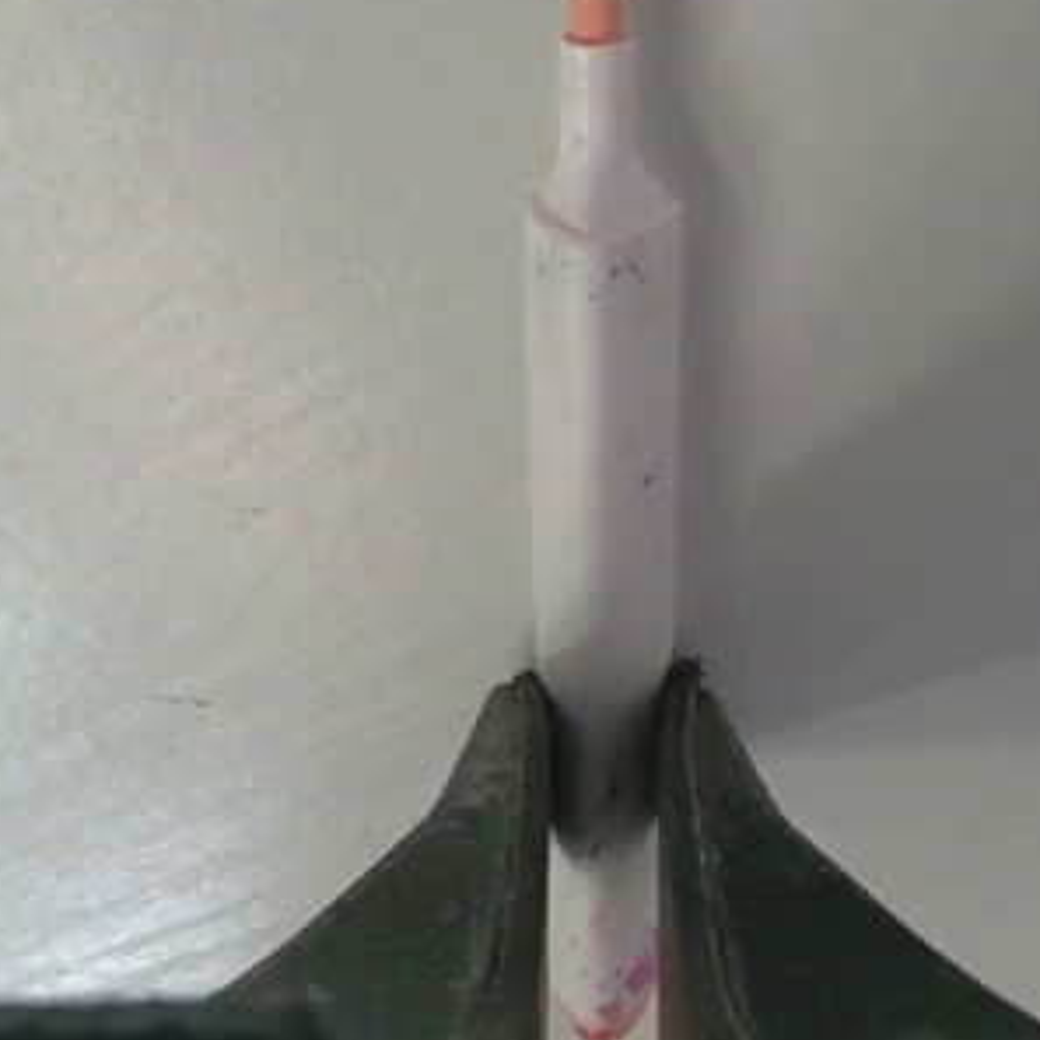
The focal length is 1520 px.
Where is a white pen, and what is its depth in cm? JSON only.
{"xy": [600, 218], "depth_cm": 11.9}
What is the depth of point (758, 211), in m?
0.122
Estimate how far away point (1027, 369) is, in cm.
12.7
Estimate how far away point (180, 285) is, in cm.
13.0
